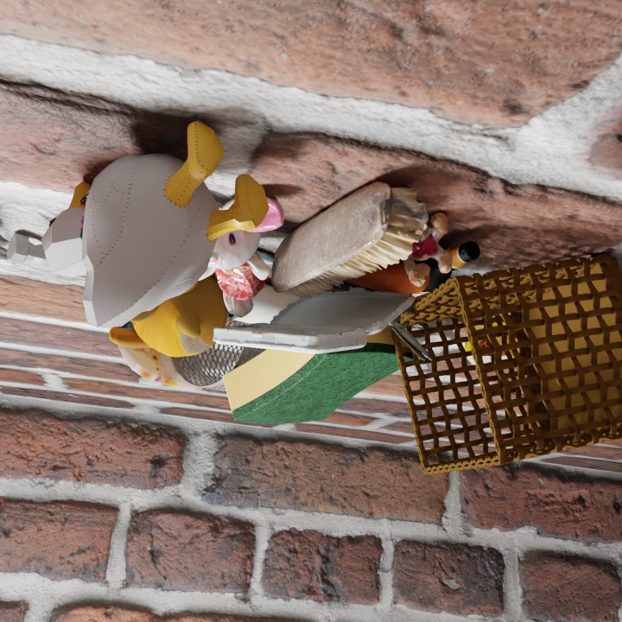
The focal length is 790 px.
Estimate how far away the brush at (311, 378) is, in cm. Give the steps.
Edge pixels: (227, 396), (398, 368)
True size parallel to the image plane ~ 26.3 cm
Apparent size = sqrt((398 - 227)**2 + (396 - 368)**2) = 173 px
Depth = focal length * true size / apparent size = 790 * 26.3 / 173 = 120.1 cm
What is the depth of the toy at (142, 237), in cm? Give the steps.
Edge pixels: (84, 310), (262, 187)
True size parallel to the image plane ~ 22.1 cm
Apparent size = sqrt((262 - 84)**2 + (310 - 187)**2) = 216 px
Depth = focal length * true size / apparent size = 790 * 22.1 / 216 = 80.8 cm
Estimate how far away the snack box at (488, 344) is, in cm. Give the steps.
Edge pixels: (463, 348), (508, 339)
True size parallel to the image plane ~ 7.6 cm
Apparent size = sqrt((508 - 463)**2 + (348 - 339)**2) = 46 px
Depth = focal length * true size / apparent size = 790 * 7.6 / 46 = 130.5 cm
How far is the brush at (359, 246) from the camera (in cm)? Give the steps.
Edge pixels: (271, 278), (428, 214)
True size parallel to the image plane ~ 19.4 cm
Apparent size = sqrt((428 - 271)**2 + (278 - 214)**2) = 170 px
Depth = focal length * true size / apparent size = 790 * 19.4 / 170 = 90.2 cm
